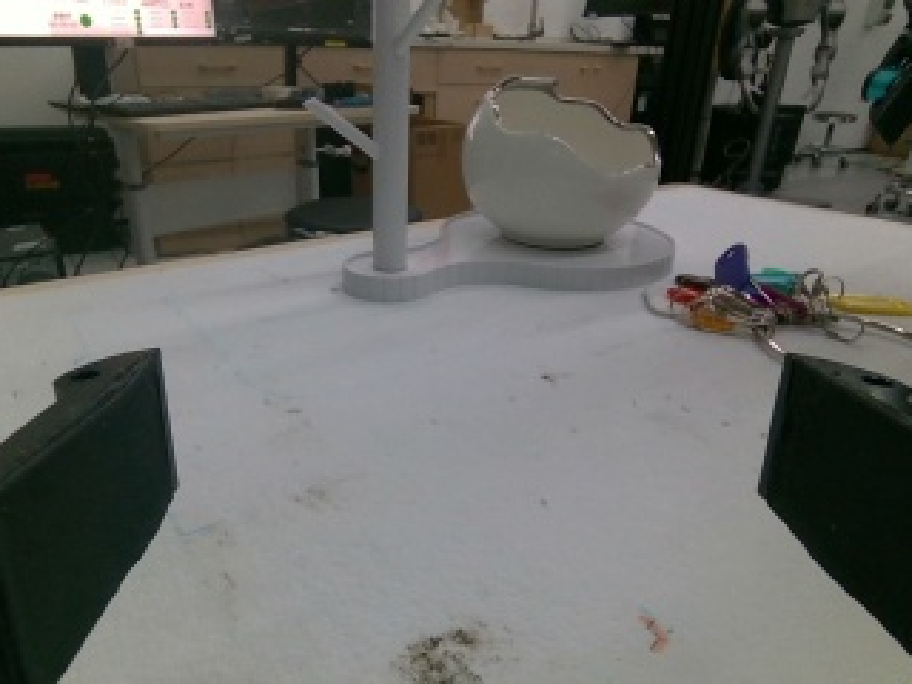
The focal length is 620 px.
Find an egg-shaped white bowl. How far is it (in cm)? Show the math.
Location: (562, 163)
Opposite edges: (467, 128), (636, 212)
Size in pixels = sqrt((636 - 467)**2 + (212 - 128)**2) = 189 px
Real size ~ 12.4 cm
Distance from the camera = focal length * real size / size in pixels = 620 * 12.4 / 189 = 40.7 cm
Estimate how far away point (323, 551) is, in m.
0.178
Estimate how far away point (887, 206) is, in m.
3.510
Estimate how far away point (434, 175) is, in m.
2.280
